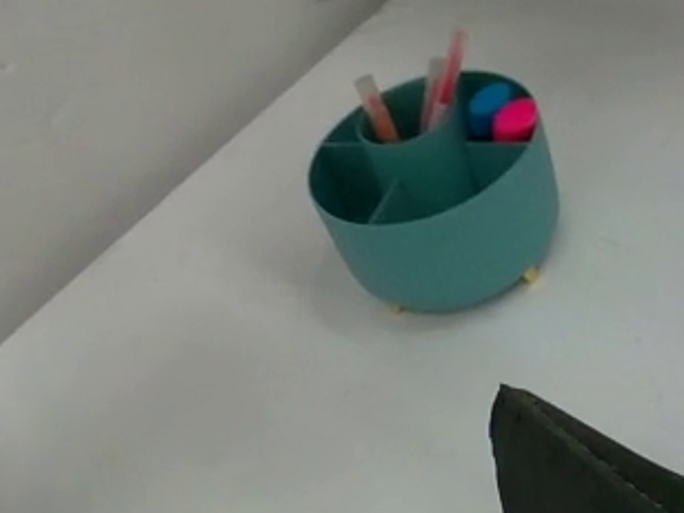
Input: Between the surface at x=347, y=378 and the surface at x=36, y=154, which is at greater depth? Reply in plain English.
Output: Seen from the camera, of the surface at x=347, y=378 and the surface at x=36, y=154 the further one is the surface at x=36, y=154.
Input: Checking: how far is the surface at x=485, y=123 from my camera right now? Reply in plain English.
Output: Relative to the camera, the surface at x=485, y=123 sits at a depth of 52.5 cm.
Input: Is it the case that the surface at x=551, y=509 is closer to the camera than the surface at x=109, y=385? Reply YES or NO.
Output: YES
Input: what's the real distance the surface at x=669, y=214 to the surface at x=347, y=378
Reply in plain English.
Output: The actual distance between the surface at x=669, y=214 and the surface at x=347, y=378 is close to 22.7 cm.
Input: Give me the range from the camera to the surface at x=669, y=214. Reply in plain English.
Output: The estimated depth of the surface at x=669, y=214 from the camera is 56.8 cm.
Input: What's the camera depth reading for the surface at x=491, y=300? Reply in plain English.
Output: The estimated depth of the surface at x=491, y=300 from the camera is 56.8 cm.
